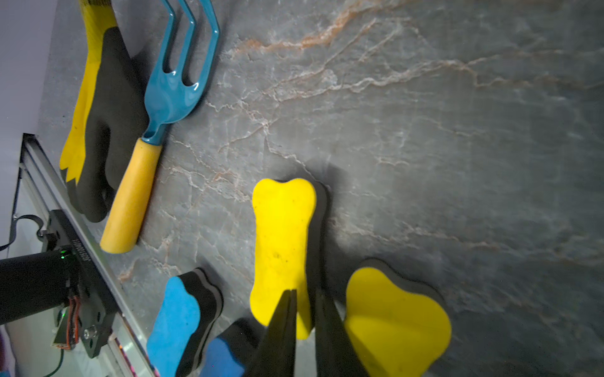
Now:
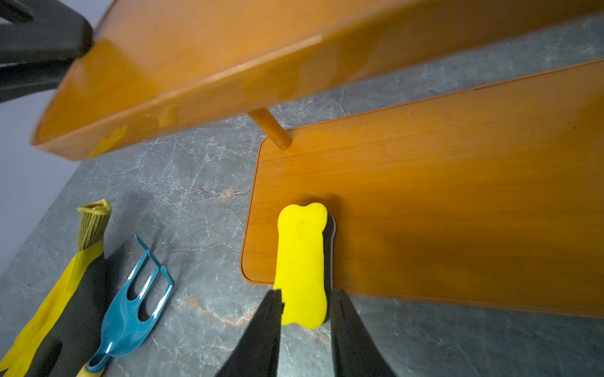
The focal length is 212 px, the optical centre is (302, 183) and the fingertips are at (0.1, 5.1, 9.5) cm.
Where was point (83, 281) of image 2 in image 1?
[105, 52]
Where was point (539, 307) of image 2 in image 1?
out of view
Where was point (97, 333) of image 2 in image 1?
[143, 113]
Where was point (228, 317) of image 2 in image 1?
[308, 37]
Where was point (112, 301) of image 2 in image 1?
[148, 82]
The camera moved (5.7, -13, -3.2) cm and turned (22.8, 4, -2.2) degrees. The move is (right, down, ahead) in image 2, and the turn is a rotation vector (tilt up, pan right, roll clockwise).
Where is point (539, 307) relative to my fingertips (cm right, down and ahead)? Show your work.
In image 1: out of view, so can't triangulate
Depth by eye ≈ 10.6 cm
Right of the camera ≈ 11.9 cm
Down from the camera ≈ 5.8 cm
Offset = (right, down, depth) - fingertips = (11.9, 5.8, 10.6) - (0.1, 5.1, 9.5) = (11.8, 0.7, 1.1) cm
Between the fingers? no
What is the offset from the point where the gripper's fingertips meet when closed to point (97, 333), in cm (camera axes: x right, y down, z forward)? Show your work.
In image 1: (143, 113)
Lens distortion: small, but non-square pixels can throw off triangulation
Depth by eye ≈ 21.4 cm
Right of the camera ≈ -20.8 cm
Down from the camera ≈ 14.1 cm
Offset = (right, down, depth) - fingertips = (-20.8, 14.1, 21.4) - (0.1, 5.1, 9.5) = (-20.9, 9.0, 11.9) cm
Between the fingers? no
